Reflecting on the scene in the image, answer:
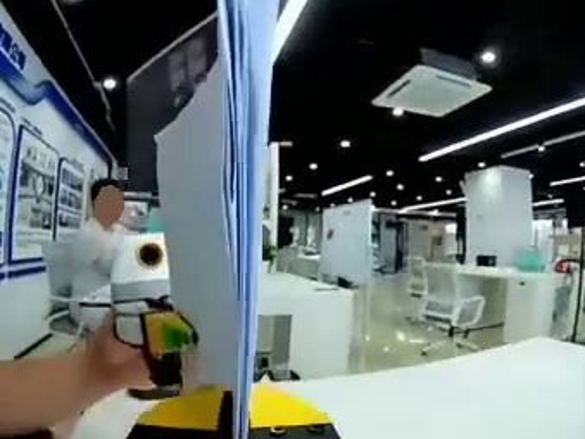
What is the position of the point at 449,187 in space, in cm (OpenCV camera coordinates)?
(251.8, -50.1, 540.7)

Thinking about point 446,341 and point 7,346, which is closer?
point 7,346

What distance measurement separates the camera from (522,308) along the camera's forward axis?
9.577 ft

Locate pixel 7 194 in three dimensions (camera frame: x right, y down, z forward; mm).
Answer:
(-2033, -192, 2032)

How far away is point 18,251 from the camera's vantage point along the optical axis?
7.292 ft

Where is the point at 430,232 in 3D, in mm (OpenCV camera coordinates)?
(2094, 187, 5218)

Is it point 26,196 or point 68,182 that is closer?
point 26,196

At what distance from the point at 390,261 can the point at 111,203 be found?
13.251 feet

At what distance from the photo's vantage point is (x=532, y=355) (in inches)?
28.87

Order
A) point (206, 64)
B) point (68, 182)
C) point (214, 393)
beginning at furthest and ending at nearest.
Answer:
point (68, 182)
point (206, 64)
point (214, 393)

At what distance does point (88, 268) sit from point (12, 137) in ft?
4.170

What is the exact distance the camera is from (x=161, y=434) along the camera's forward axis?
7.2 cm

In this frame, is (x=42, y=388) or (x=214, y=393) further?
(x=42, y=388)

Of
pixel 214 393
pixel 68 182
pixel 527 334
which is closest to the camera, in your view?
pixel 214 393

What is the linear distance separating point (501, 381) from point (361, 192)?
4734 millimetres

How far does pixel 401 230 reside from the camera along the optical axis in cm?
517.7

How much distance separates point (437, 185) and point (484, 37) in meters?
3.018

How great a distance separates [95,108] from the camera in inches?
159.41

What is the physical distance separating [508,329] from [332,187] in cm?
300.8

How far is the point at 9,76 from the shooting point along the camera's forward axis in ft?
6.025

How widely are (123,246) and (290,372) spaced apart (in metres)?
1.837

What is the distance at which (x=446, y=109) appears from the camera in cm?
351.5

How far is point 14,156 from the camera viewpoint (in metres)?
2.110
